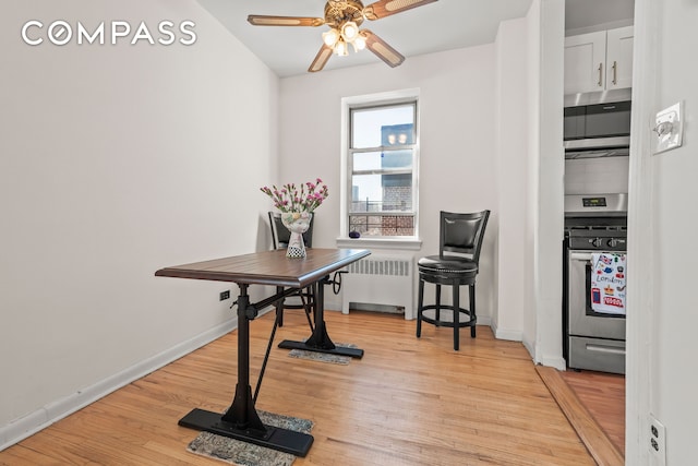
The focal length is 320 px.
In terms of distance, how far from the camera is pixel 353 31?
6.87 feet

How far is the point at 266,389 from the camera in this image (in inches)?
80.2

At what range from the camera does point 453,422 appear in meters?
1.69

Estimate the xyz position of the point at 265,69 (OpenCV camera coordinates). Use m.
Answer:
(-0.99, -1.94, 3.77)

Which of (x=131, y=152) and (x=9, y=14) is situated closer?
(x=9, y=14)

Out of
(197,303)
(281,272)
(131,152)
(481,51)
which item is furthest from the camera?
(481,51)

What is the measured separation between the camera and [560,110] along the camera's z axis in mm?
2377

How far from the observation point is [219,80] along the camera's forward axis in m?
3.03

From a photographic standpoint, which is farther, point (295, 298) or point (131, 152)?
point (295, 298)

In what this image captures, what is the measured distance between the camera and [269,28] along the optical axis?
3.07 m

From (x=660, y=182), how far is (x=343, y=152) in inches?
129

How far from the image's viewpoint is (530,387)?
2.07 metres

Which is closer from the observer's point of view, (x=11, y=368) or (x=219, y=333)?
(x=11, y=368)

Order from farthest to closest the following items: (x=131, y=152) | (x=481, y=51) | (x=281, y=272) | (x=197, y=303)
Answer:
1. (x=481, y=51)
2. (x=197, y=303)
3. (x=131, y=152)
4. (x=281, y=272)

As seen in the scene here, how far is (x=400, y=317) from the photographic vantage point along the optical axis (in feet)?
11.8

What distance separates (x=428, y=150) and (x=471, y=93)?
2.36ft

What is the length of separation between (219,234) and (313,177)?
1405mm

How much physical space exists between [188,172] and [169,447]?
198 cm

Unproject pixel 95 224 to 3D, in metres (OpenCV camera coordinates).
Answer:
(-1.54, -0.05, 1.93)

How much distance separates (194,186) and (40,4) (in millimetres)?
1362

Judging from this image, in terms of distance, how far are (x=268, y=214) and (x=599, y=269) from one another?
3.12m

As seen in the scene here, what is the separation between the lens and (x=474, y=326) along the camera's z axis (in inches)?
120

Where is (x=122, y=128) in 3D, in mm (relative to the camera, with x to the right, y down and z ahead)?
(-1492, -690, 2094)
